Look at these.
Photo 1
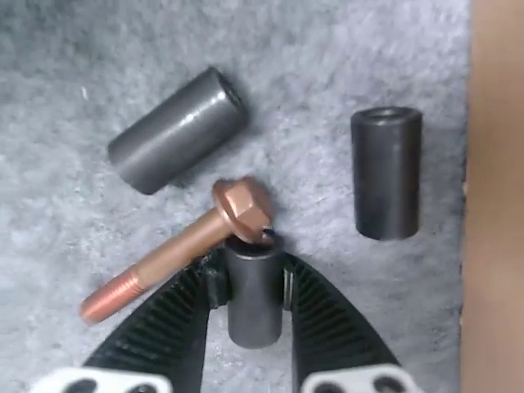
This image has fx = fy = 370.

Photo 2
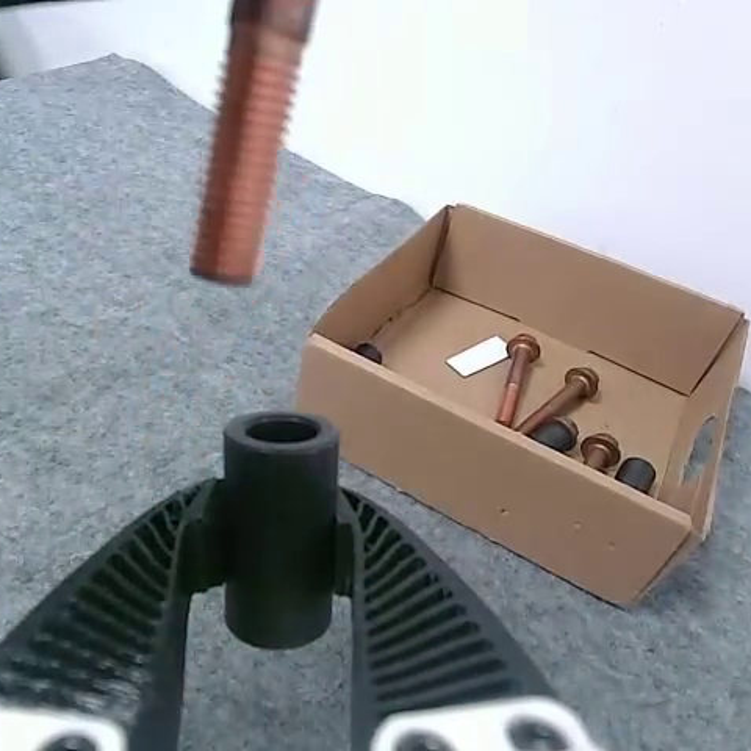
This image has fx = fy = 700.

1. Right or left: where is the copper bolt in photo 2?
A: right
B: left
A
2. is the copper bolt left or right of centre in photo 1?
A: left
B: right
A
